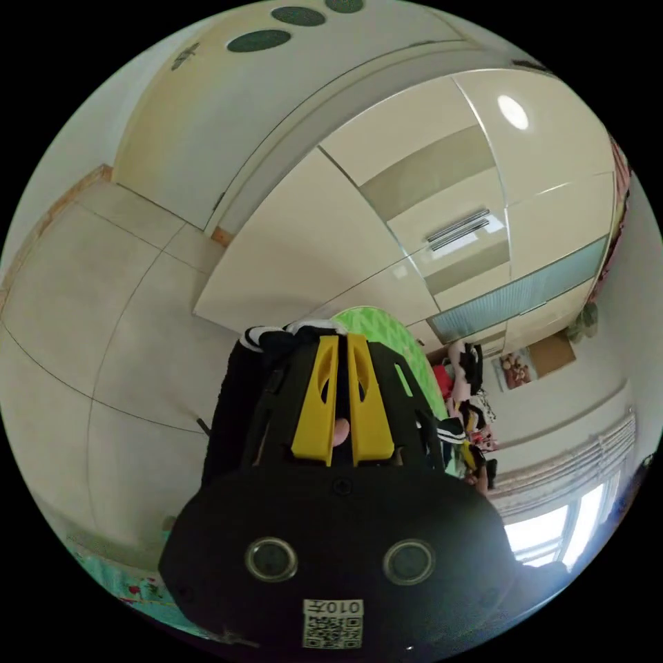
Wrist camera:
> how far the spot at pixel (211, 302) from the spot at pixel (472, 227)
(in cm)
138.3 cm
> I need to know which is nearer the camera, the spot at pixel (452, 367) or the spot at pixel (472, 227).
the spot at pixel (472, 227)
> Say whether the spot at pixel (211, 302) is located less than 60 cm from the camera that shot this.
nope
